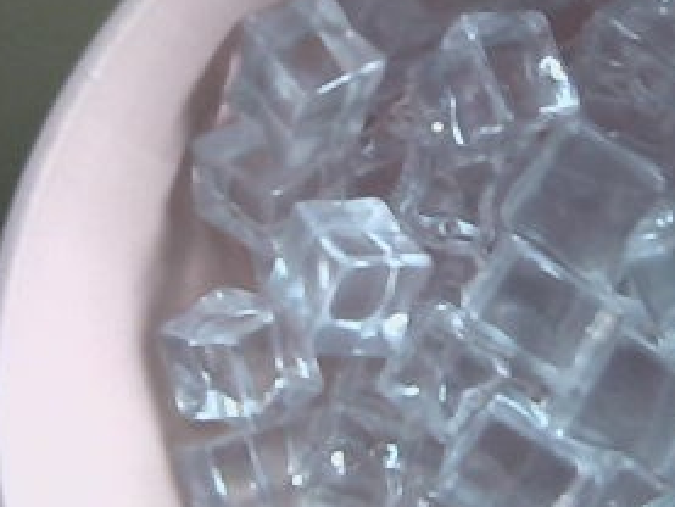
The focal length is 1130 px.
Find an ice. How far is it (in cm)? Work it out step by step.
Pixel: (240, 366)
Opposite edges: (213, 290), (260, 423)
Span in pixels = √((260 - 213)² + (423 - 290)²) = 141 px
Physical span ≈ 2.8 cm
Depth = focal length · physical span / span in pixels = 1130 · 2.8 / 141 = 22.4 cm
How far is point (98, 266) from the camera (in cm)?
19.8
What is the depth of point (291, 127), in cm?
20.9
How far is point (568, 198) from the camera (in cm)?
20.9
